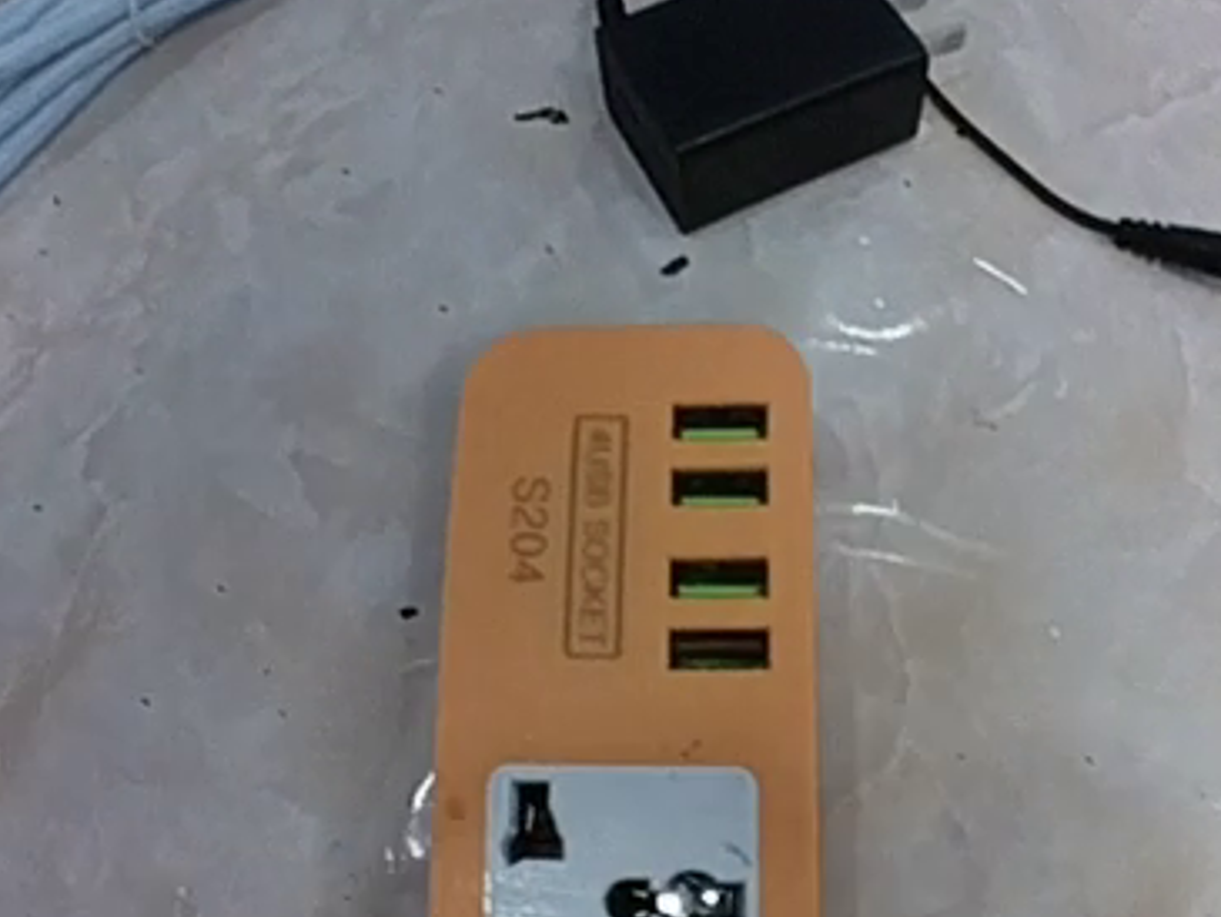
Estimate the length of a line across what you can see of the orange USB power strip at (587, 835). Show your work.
Physical size: about 4.8 cm
Edges: (433, 835), (817, 835)
Apparent size = 817 - 433 = 384 px
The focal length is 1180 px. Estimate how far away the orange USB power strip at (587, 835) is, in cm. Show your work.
Depth = focal length * physical size / apparent size = 1180 * 4.8 / 384 = 14.8 cm
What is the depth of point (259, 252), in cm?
20.3
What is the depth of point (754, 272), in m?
0.203
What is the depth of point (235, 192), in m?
0.208
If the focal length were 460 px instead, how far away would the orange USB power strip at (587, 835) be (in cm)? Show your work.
Depth = focal length * physical size / apparent size = 460 * 4.8 / 384 = 5.8 cm
